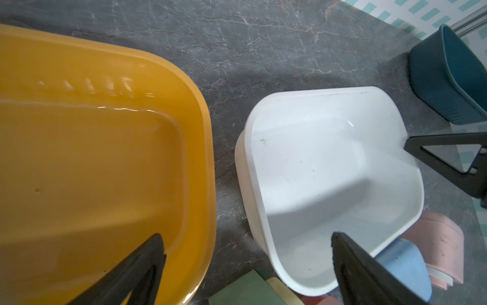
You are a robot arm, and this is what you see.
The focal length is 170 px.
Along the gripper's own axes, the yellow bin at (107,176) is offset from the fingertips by 12.0 centimeters to the left, 0.1 centimeters up and 5.9 centimeters forward.
